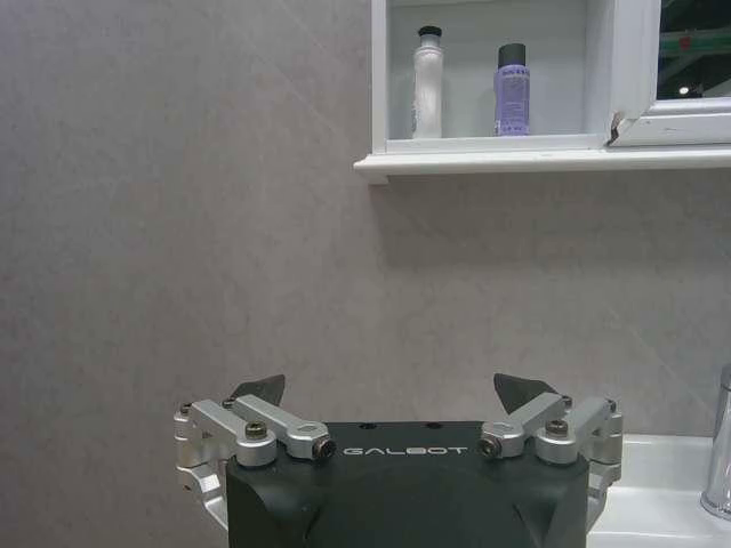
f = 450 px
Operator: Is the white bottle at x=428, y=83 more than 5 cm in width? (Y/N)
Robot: N
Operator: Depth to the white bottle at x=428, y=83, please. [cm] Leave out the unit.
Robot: 56.7
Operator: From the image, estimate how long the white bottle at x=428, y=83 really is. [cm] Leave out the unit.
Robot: 14.2
